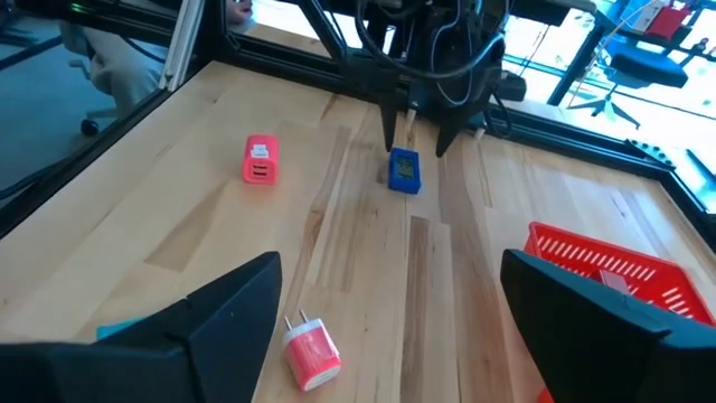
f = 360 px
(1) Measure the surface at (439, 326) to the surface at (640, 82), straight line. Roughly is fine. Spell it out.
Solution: one hundred twenty-one inches
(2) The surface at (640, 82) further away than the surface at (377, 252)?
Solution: yep
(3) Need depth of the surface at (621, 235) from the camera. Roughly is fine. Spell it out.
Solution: eighteen inches
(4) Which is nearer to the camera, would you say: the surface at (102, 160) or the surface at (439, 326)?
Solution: the surface at (439, 326)
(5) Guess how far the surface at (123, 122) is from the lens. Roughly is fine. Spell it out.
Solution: sixteen inches
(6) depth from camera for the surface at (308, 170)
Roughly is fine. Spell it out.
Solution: sixteen inches
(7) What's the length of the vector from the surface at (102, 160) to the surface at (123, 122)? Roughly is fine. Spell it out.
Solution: three inches
